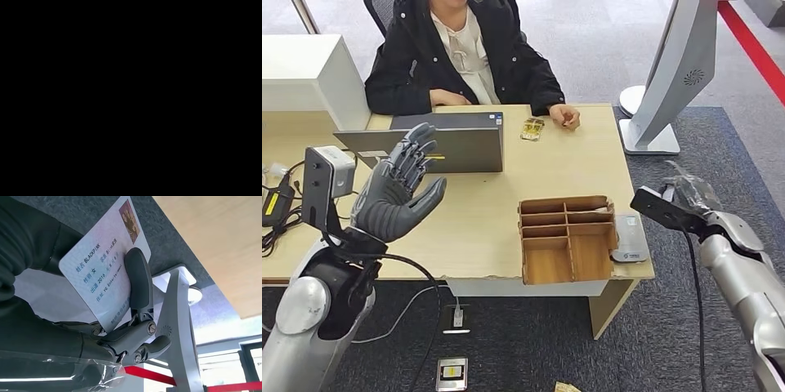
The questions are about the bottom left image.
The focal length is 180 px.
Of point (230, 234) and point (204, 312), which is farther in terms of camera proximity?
point (204, 312)

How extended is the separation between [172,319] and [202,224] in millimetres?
1028

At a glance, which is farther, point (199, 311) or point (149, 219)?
point (199, 311)

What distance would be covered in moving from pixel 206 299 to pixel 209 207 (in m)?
1.727

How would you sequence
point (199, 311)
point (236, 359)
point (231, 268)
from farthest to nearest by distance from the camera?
1. point (236, 359)
2. point (199, 311)
3. point (231, 268)

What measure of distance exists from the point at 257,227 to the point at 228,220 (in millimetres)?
49

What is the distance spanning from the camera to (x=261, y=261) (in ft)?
0.989

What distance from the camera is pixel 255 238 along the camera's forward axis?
0.262 meters

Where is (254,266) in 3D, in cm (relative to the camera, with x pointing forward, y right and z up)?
(31.3, 22.7, 5.1)

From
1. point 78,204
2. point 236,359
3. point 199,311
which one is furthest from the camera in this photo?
point 236,359

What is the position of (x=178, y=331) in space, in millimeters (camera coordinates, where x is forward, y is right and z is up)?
(1147, 313, -247)

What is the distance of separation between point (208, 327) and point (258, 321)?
0.649 metres

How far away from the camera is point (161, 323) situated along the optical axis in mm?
1270

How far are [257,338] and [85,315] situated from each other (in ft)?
8.677

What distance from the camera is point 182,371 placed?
1.023 meters

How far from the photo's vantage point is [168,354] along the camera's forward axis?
1127mm

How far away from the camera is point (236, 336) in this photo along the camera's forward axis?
2746 mm

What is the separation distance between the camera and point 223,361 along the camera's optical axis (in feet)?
10.170

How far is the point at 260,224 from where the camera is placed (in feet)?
0.790

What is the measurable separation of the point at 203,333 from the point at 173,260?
174.7 centimetres

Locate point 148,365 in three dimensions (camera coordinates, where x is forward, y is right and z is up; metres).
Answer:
(2.894, 0.291, -1.187)

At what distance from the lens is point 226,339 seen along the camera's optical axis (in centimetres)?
285.2

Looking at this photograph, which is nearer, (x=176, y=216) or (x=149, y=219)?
(x=176, y=216)
